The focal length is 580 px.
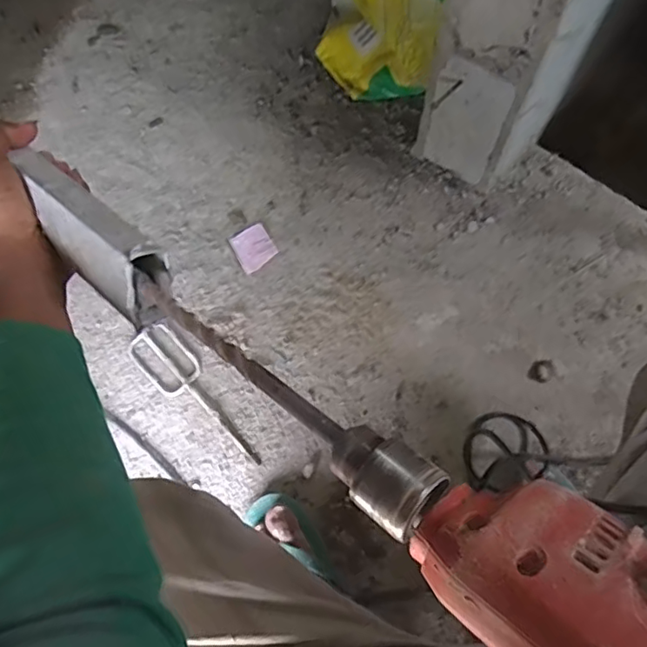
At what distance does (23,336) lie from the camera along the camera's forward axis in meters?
0.33

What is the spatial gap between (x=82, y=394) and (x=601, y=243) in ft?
2.40

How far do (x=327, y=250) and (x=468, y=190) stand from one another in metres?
0.22

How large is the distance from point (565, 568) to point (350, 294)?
0.62 m

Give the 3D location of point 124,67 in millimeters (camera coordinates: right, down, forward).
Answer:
(-326, -420, 949)

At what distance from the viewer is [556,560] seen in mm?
193

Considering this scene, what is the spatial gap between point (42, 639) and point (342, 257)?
65.2 centimetres

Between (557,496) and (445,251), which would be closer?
(557,496)

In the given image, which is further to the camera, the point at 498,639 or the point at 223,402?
the point at 223,402

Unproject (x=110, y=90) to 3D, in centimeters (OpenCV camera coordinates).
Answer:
(-34.4, -37.8, 93.5)

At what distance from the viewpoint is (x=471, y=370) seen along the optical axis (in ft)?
2.51

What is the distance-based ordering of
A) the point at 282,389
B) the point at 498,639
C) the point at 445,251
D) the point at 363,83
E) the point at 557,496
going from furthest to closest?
the point at 363,83 → the point at 445,251 → the point at 282,389 → the point at 557,496 → the point at 498,639

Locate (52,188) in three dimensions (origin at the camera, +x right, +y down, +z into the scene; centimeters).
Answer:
(-17.6, -8.8, 37.5)

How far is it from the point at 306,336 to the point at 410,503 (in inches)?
21.98

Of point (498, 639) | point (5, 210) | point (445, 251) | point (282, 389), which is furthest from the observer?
point (445, 251)

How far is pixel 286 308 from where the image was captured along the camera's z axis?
2.613 feet

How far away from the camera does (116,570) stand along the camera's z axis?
0.837 ft

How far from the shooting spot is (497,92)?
67.1 centimetres

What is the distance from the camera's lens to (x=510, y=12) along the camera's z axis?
57.9 centimetres

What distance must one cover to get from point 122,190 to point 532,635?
83.6cm

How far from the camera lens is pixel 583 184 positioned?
833mm

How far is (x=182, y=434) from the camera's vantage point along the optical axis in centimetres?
74.2
